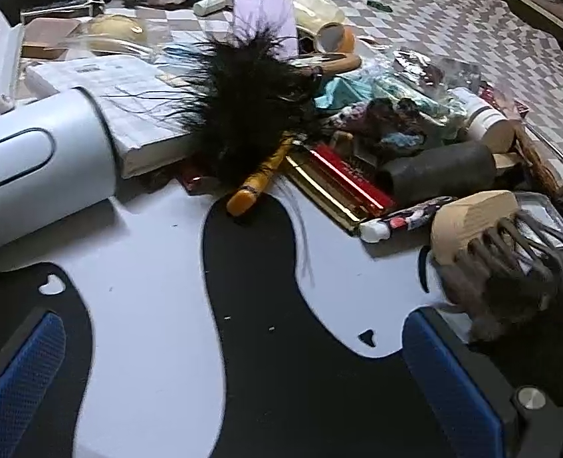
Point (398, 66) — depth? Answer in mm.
342 mm
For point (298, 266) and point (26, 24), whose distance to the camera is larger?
Point (26, 24)
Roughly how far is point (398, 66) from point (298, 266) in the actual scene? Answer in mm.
222 mm
